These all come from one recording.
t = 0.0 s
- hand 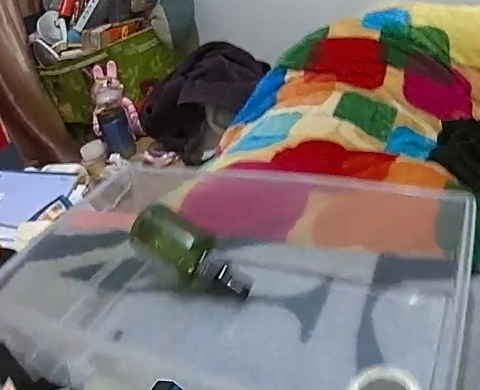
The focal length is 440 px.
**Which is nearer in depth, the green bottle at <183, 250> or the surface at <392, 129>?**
The green bottle at <183, 250> is nearer.

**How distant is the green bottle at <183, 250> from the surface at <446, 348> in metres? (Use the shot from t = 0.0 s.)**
About 0.196 m apart.

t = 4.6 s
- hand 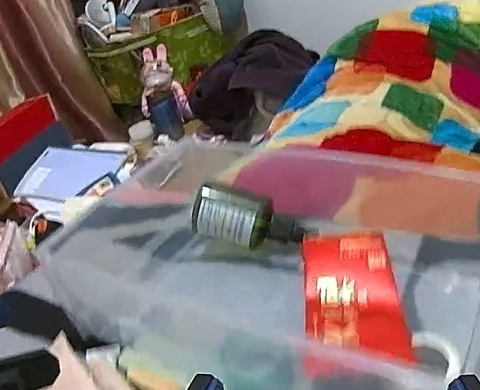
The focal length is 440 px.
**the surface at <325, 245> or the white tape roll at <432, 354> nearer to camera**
The closer one is the white tape roll at <432, 354>.

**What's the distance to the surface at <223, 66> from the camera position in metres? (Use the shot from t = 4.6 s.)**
It's about 1.093 m away.

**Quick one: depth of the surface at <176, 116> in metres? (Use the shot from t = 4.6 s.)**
Maybe 1.260 m.

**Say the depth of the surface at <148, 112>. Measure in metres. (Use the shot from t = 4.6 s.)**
Roughly 1.263 m.

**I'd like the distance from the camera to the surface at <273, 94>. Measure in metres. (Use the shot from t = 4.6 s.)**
Somewhere near 1.018 m.

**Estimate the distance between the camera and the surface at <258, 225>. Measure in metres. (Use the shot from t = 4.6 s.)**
Estimated at 0.315 m.

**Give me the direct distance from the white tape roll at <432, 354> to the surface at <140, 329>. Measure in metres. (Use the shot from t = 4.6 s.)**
Looks like 0.159 m.

